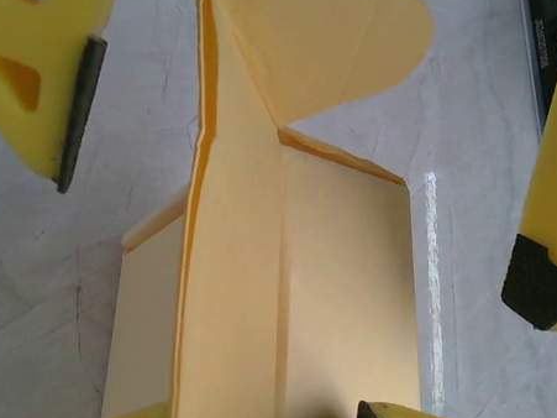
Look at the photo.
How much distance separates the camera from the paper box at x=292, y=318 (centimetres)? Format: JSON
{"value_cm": 8.4}
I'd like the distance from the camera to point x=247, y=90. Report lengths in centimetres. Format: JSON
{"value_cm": 8.1}
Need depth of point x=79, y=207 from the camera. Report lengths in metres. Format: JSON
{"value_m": 0.180}
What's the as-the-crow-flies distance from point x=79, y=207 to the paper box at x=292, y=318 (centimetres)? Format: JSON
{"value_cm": 12.4}
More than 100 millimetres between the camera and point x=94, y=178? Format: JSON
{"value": true}
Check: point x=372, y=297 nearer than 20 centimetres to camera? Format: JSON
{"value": true}
